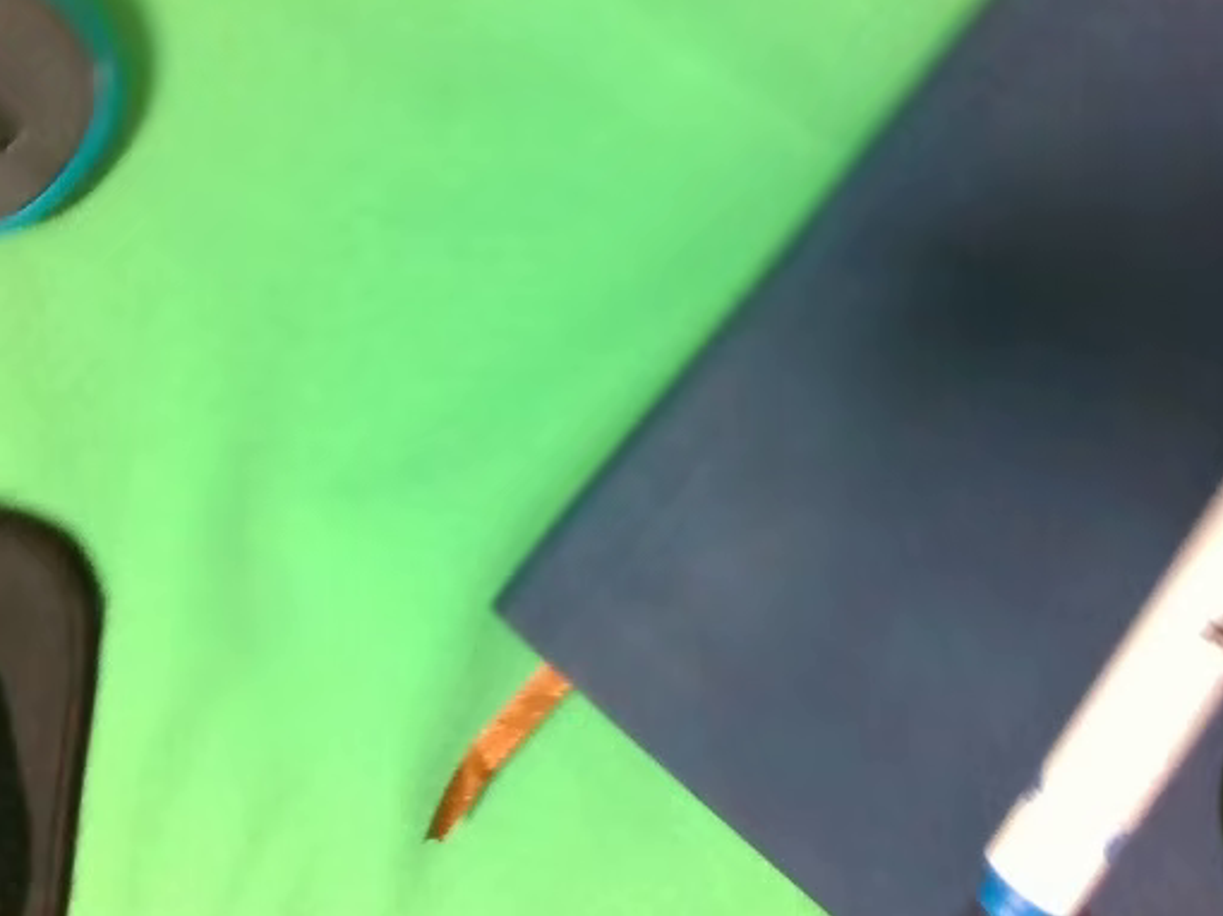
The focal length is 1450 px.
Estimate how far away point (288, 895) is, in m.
0.296
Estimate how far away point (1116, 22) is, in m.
0.260
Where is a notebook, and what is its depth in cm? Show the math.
Pixel: (850, 576)
Opposite edges: (847, 179), (1218, 483)
Size in pixels = √((1218 − 847)² + (483 − 179)²) = 480 px
True size ≈ 8.5 cm
Distance from the camera = focal length × true size ÷ size in pixels = 1450 × 8.5 ÷ 480 = 25.7 cm
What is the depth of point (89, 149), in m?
0.278
